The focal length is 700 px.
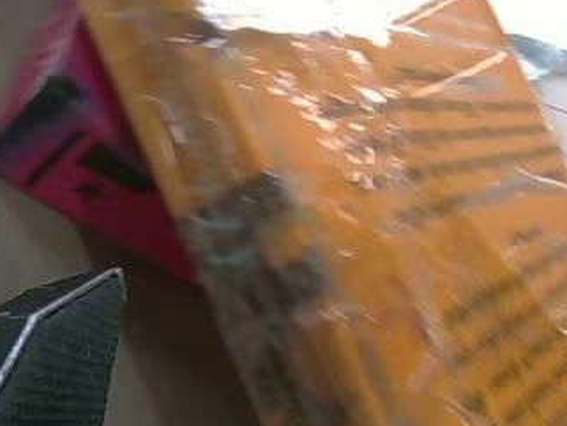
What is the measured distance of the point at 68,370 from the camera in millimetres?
79

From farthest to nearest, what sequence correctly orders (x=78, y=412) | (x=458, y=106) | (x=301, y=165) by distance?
1. (x=458, y=106)
2. (x=301, y=165)
3. (x=78, y=412)

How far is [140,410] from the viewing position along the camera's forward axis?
0.382 ft

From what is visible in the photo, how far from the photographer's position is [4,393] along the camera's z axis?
0.065 metres

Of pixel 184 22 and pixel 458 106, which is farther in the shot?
pixel 458 106

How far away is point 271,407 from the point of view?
0.354 feet

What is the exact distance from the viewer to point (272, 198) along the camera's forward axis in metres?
0.107

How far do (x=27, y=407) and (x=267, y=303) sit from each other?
0.045 metres

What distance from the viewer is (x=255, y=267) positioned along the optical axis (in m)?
0.108

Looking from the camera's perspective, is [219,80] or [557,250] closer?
[219,80]

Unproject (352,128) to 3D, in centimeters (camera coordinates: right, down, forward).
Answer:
(1.3, -1.5, 12.9)

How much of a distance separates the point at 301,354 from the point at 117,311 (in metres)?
0.028

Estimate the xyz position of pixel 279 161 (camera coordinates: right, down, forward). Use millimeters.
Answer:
(-1, -8, 110)

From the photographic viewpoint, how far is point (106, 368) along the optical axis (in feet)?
0.308

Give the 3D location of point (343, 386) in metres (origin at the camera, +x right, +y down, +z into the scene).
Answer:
(0.009, 0.026, 0.102)

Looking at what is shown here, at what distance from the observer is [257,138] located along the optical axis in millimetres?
109

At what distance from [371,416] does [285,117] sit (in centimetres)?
5.0

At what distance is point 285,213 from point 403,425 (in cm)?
3.7

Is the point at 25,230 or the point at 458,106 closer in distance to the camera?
the point at 25,230

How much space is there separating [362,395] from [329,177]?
3.6cm

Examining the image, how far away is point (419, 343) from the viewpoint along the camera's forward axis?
115 mm

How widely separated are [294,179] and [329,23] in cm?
4.6

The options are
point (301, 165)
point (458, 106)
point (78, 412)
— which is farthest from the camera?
point (458, 106)
